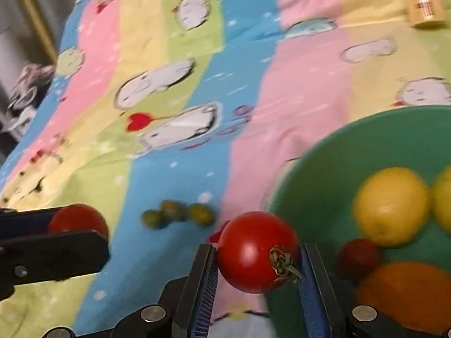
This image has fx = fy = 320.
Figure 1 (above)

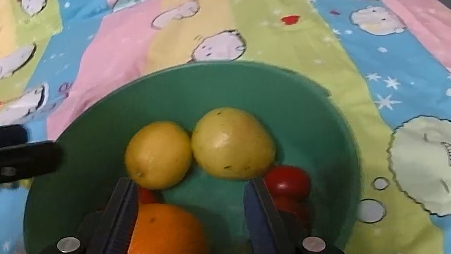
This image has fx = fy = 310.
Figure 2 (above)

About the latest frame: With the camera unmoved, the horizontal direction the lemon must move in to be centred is right.
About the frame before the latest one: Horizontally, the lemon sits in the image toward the right.
